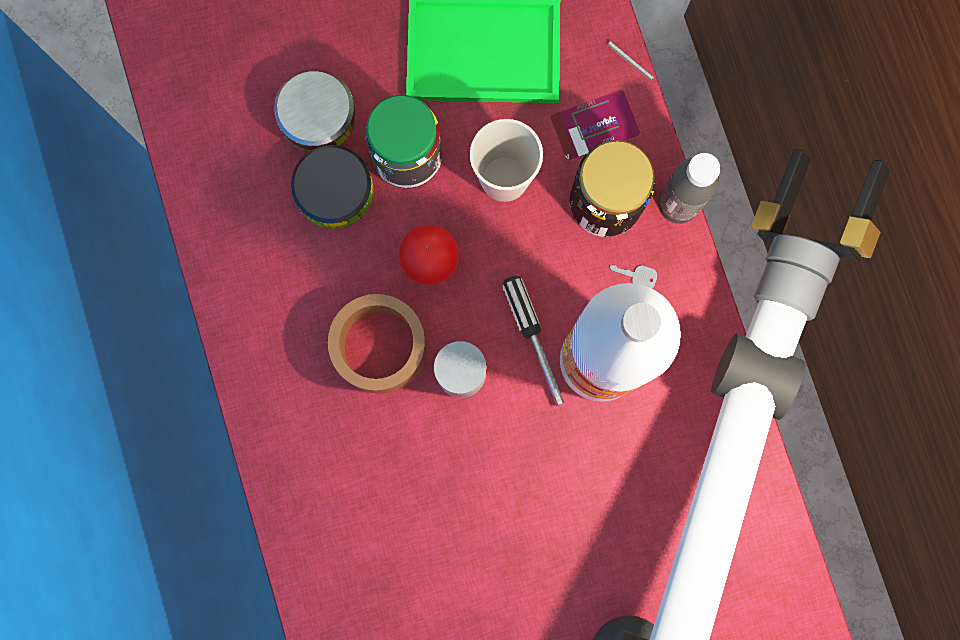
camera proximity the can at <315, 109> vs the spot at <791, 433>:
the can at <315, 109>
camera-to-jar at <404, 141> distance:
1.13 m
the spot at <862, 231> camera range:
1.06 m
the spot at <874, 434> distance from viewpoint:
1.85 m
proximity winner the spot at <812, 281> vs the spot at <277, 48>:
the spot at <812, 281>
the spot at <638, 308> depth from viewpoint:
0.90 m
